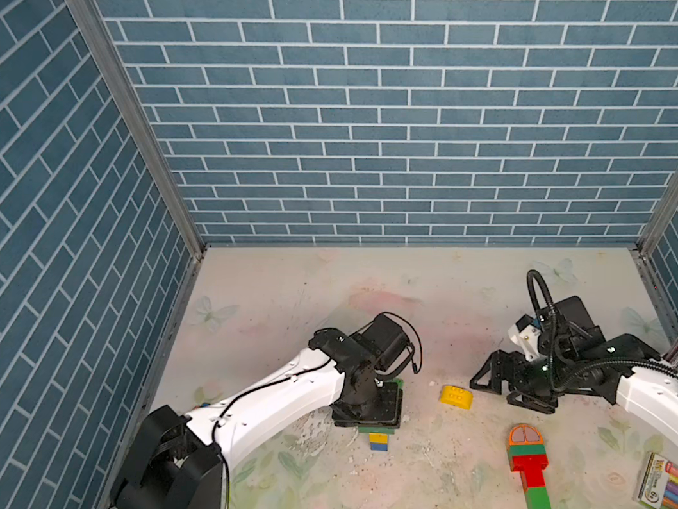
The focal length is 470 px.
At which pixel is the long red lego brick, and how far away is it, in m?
(521, 462), 0.868 m
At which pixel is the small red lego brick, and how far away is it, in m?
(533, 473), 0.849 m
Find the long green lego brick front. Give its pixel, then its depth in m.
(521, 450), 0.877 m
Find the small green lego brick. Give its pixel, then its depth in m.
(538, 499), 0.830 m
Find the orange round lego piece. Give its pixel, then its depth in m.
(520, 434), 0.883 m
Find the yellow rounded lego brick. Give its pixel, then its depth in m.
(459, 397), 0.946 m
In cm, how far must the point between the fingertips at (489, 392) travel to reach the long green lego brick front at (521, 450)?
15.8
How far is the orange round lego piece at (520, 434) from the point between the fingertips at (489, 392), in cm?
14.1
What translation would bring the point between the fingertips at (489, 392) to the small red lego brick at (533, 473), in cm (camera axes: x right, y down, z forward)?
8.7, 15.5, 4.0
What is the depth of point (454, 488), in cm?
85.2
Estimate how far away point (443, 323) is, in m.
1.076
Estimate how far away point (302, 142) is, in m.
1.036
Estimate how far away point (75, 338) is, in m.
0.805
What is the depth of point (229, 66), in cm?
90.6
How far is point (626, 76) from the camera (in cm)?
92.7
